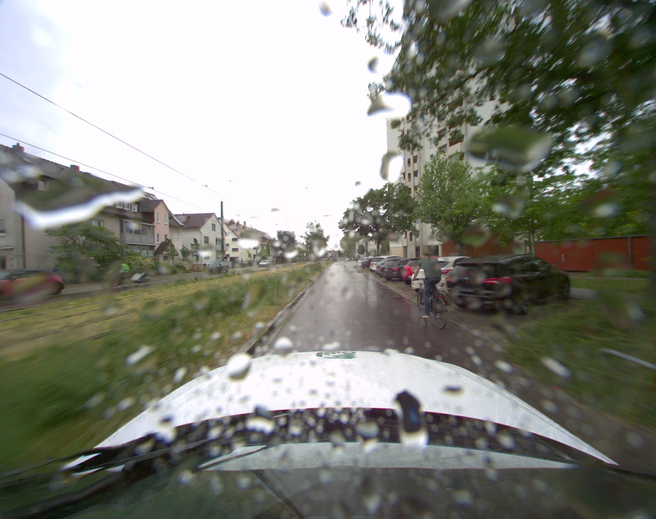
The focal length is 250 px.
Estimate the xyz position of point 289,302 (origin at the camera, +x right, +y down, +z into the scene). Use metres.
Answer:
(-1.33, 1.38, 7.62)

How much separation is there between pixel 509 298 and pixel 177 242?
42704mm

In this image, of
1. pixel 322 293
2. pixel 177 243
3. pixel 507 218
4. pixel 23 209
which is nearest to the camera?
pixel 322 293

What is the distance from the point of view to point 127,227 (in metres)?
31.4

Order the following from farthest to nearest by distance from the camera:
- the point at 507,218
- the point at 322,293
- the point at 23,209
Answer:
the point at 23,209, the point at 507,218, the point at 322,293

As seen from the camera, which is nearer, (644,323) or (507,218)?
(644,323)

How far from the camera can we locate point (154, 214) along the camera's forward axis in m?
32.2

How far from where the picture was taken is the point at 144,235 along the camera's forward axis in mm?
30453

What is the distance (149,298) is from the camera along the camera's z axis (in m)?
11.0

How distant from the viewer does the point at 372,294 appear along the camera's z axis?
10.5 m

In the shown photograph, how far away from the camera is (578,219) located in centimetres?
1067

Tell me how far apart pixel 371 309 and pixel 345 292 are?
3705mm

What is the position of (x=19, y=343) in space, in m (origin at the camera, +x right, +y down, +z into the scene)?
(-6.30, 1.69, 4.94)

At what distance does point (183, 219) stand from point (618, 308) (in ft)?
180

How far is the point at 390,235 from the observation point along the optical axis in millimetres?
28604

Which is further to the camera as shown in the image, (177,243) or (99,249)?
(177,243)

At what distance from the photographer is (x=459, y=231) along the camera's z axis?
796 inches

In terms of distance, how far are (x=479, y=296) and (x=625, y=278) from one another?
37.6 ft

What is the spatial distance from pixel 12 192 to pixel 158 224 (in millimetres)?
14073

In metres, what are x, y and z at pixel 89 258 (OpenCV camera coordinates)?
(-21.70, 0.03, 21.88)

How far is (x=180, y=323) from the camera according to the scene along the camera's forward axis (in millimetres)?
4955

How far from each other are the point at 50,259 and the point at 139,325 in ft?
81.6
